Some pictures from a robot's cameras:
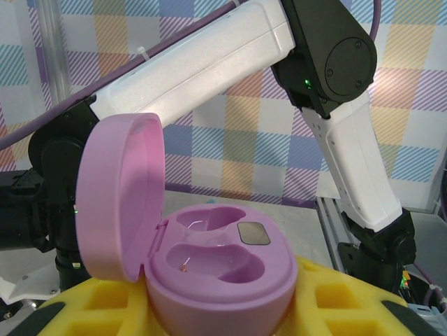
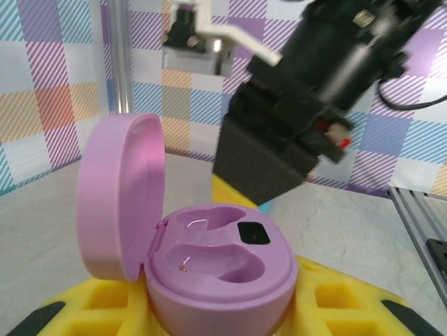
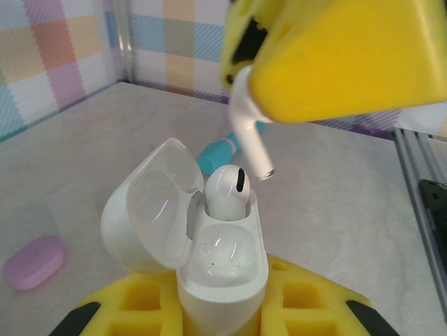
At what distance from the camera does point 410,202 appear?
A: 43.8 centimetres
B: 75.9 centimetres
A
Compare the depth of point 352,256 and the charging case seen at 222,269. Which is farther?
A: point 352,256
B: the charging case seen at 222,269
A
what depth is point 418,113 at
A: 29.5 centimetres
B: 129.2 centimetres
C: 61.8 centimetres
C
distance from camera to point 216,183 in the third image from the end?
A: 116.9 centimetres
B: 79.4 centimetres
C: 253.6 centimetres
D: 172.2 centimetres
B
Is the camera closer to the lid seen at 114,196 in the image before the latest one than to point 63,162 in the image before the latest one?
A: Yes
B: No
A
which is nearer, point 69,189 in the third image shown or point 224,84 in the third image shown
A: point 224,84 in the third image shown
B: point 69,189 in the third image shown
A
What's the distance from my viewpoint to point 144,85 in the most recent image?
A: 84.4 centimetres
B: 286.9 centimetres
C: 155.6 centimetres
A
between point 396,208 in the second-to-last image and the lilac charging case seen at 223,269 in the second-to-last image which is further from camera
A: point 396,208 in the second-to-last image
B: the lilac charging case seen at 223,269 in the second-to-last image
A
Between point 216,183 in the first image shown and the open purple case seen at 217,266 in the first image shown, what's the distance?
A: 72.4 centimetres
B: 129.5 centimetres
A
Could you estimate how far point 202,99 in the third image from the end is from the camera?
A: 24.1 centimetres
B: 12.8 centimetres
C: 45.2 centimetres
A
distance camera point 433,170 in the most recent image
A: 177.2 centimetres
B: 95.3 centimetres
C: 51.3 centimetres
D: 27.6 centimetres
C
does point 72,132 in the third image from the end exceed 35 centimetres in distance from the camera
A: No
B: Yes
A
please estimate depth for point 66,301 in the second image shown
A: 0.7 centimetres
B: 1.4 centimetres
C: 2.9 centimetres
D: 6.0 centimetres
D
